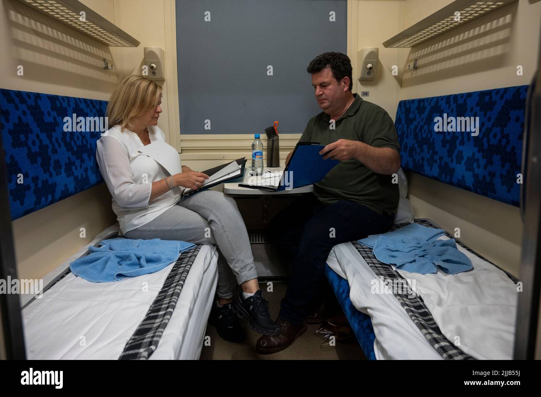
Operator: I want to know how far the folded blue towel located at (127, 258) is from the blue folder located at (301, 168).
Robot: The distance is about 0.75 meters.
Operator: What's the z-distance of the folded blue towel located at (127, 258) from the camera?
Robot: Close to 1.84 meters.
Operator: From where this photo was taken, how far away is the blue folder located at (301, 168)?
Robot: Its depth is about 1.93 meters.
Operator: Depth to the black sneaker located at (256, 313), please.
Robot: I'd say 1.94 meters.
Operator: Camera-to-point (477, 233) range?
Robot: Looks like 2.00 meters.
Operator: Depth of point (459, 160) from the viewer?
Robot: About 2.01 meters.
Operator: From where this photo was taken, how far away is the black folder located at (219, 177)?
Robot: Around 2.08 meters.
